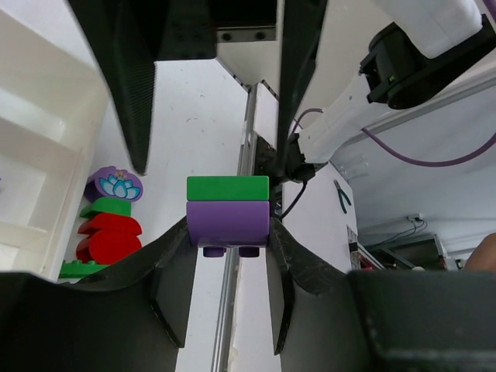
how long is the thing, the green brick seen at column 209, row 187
3.1cm
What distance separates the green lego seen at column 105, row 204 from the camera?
34.5cm
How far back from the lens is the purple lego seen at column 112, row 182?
36.0cm
